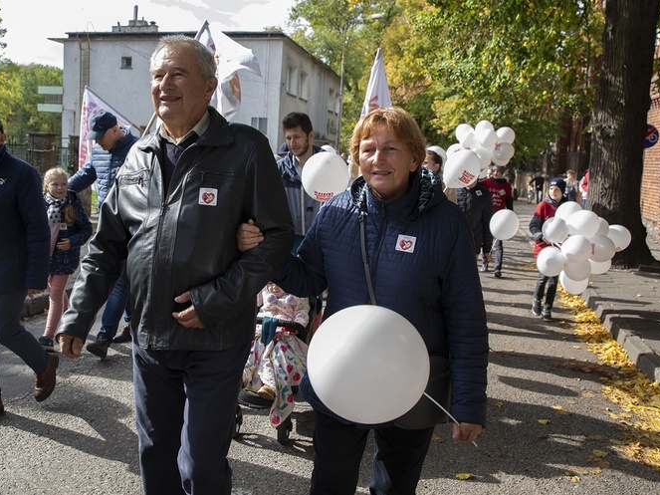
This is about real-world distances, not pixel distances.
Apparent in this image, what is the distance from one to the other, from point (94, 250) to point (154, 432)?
808mm

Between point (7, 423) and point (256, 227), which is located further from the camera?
point (7, 423)

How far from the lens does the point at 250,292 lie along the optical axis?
2.47 m

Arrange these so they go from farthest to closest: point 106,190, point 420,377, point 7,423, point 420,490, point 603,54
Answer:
point 603,54 > point 106,190 > point 7,423 > point 420,490 > point 420,377

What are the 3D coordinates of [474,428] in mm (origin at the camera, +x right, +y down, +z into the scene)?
(544, 682, 2405)

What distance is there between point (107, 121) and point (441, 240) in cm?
388

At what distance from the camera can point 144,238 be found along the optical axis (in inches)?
99.1

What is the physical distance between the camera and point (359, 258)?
2563mm

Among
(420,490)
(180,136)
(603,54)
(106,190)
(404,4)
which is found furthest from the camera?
(404,4)

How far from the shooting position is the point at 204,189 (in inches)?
98.2

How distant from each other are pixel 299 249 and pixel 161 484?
45.7 inches

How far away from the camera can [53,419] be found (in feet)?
14.5

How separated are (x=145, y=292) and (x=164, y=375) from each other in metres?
0.36

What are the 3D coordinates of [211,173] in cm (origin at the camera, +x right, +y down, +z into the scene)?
(-47, -29, 252)

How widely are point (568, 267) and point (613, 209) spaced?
15.7ft

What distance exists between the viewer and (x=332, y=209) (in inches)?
107

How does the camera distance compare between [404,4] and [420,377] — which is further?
[404,4]

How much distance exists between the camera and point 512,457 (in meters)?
4.18

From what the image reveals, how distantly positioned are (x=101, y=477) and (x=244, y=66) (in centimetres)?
470

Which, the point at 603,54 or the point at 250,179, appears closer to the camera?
the point at 250,179

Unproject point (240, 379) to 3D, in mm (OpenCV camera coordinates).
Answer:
(-384, 567, 2734)

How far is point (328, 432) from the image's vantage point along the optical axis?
257cm

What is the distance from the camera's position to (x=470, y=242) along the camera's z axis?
2.49 metres
